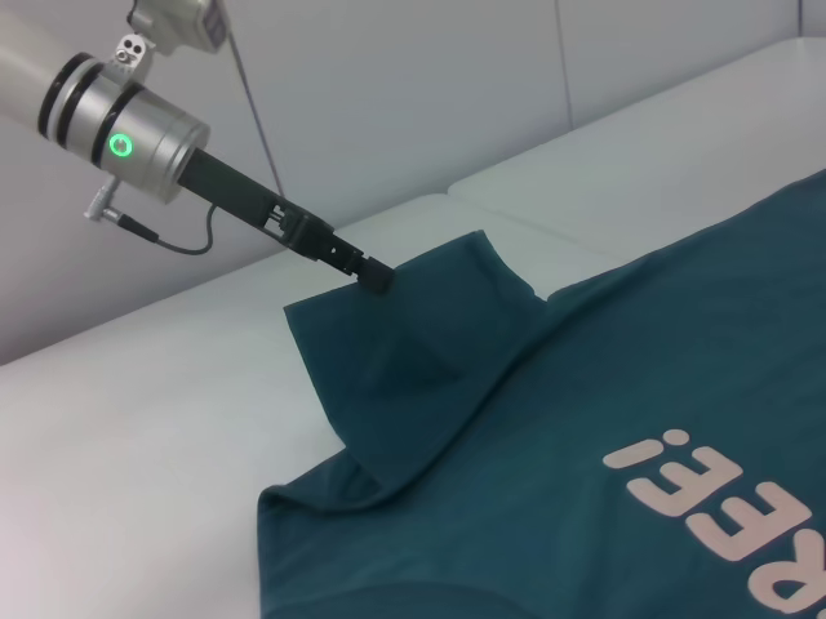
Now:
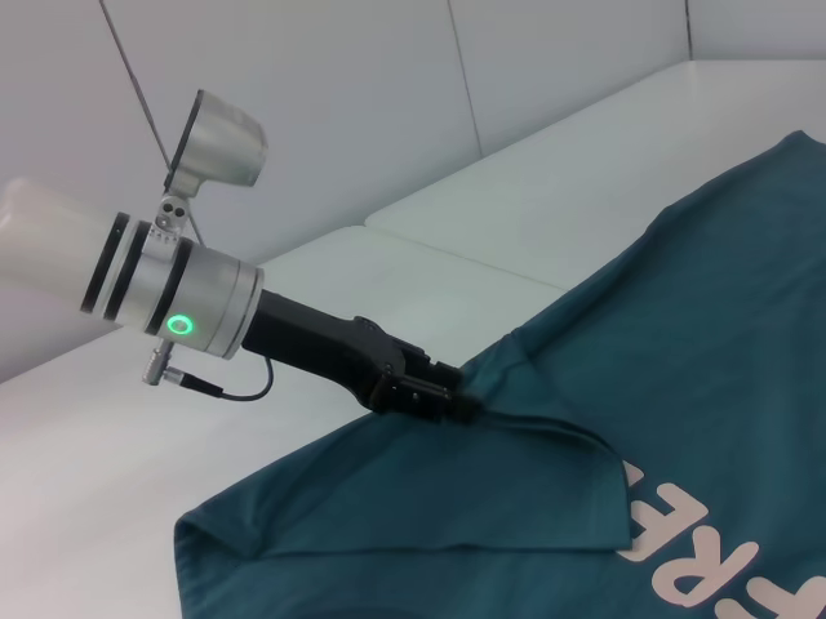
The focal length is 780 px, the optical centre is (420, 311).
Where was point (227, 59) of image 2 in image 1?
[322, 18]
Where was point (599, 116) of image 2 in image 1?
[698, 92]
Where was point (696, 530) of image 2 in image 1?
[798, 532]
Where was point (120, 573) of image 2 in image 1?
[201, 523]
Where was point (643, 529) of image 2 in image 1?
[740, 526]
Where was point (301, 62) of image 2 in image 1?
[394, 23]
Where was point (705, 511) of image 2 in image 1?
[808, 513]
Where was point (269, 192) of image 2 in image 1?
[354, 156]
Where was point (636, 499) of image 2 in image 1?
[733, 495]
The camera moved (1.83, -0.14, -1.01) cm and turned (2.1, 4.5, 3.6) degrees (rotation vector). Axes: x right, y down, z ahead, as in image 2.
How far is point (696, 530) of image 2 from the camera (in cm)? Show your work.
In image 1: (798, 532)
Lens distortion: small
Without the rotation = (798, 532) rotated by (-2.1, -4.5, -3.6) degrees = (742, 533)
Shift in x = 742 - 696 = 46 px
Pixels from centre = 742 - 420 = 322 px
Depth = (focal length * move right - pixels from centre * move ahead) / shift = (780 * 1.83 - 322 * (-1.01)) / 46 = (1427.4 - (-325.22)) / 46 = 1752.62 / 46 = 38.1 cm
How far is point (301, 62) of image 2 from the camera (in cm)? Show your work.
In image 1: (394, 23)
Lens distortion: small
Without the rotation = (394, 23) rotated by (-2.1, -4.5, -3.6) degrees = (316, 57)
Shift in x = 316 - 301 = 15 px
Pixels from centre = 316 - 420 = -104 px
Depth = (focal length * move right - pixels from centre * move ahead) / shift = (780 * 1.83 - (-104) * (-1.01)) / 15 = (1427.4 - 105.04) / 15 = 1322.36 / 15 = 88.2 cm
